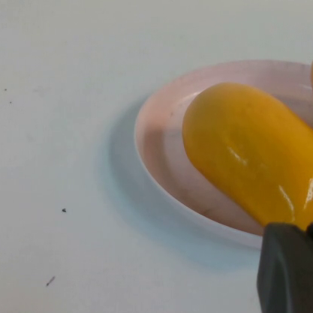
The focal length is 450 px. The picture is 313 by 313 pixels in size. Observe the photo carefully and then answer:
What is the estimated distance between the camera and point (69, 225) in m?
0.278

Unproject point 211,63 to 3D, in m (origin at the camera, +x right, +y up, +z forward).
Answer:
(0.050, 0.084, 0.415)

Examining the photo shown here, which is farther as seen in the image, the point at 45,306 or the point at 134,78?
the point at 134,78

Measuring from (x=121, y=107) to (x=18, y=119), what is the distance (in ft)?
0.274

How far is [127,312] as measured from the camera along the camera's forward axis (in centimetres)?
23.5

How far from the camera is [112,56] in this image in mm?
429

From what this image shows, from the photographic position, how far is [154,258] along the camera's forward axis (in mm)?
259

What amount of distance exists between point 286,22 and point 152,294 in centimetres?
33.2

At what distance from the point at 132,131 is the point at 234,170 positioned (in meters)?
0.114

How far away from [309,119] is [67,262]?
8.15 inches

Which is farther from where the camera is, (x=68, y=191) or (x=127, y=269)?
(x=68, y=191)

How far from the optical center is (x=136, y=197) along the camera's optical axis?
29.4 centimetres

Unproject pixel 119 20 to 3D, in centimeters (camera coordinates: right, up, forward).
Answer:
(-3.9, 14.5, 48.4)

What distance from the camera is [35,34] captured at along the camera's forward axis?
468 millimetres

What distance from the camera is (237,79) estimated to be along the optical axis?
14.69 inches

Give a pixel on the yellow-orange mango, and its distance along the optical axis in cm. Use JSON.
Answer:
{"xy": [260, 152], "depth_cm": 24.6}

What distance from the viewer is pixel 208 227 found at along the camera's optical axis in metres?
0.265

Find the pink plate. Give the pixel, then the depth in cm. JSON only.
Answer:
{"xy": [164, 135], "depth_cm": 33.7}

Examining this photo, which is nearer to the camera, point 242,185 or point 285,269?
point 285,269
